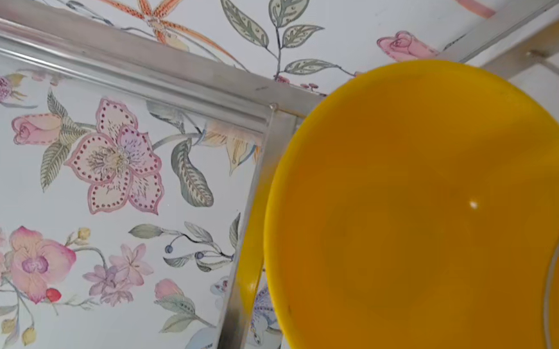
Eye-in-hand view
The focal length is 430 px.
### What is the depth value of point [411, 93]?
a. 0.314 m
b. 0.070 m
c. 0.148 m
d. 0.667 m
c

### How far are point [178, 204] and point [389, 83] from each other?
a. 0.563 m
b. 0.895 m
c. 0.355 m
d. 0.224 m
a

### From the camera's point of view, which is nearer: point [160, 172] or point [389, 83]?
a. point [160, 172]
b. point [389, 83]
b

